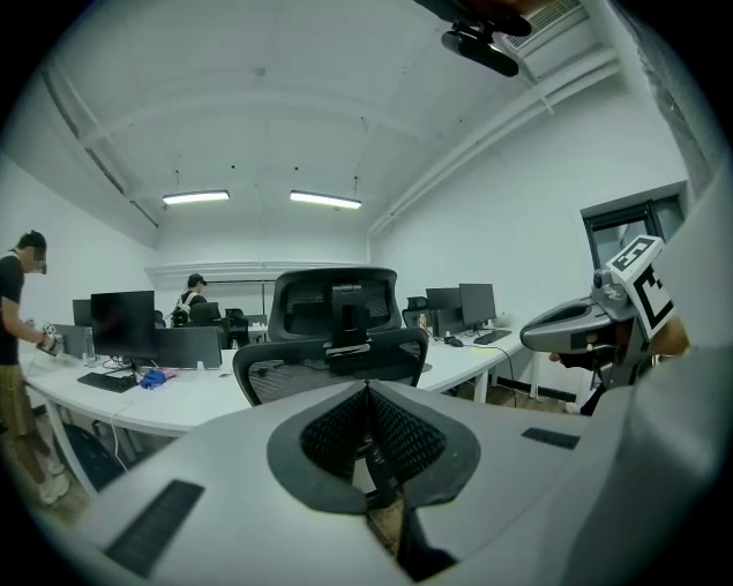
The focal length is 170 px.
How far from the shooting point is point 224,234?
10.445ft

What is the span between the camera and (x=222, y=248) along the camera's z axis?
3182mm

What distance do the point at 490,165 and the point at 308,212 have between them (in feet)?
12.378

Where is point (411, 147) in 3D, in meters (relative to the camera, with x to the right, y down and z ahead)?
(0.734, -2.386, 2.314)

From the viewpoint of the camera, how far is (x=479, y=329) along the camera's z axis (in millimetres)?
1607

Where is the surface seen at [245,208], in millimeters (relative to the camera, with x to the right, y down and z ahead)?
(-2797, -1973, 3327)

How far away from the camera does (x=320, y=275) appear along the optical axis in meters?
0.334

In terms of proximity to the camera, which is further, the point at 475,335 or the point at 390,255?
the point at 390,255

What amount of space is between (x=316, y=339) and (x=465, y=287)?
150.0cm

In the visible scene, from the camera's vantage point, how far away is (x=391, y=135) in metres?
2.102

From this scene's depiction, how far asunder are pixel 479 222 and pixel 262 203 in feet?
14.126

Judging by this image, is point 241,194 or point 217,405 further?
point 241,194

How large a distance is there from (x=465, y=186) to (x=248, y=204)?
4.274 m

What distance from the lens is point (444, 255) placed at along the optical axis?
259.0cm

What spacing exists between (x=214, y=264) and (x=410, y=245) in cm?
421.3

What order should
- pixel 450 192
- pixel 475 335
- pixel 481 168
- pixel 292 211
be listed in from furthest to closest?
pixel 292 211 → pixel 450 192 → pixel 481 168 → pixel 475 335

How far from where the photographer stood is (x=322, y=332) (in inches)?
14.92

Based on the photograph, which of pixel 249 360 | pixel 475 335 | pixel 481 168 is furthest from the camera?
pixel 481 168

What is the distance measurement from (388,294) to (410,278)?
3016 millimetres

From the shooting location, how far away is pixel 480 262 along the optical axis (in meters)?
2.043

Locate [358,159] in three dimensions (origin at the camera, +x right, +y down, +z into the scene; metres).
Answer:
(-0.138, -2.323, 2.603)

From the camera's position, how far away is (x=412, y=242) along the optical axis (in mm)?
3278
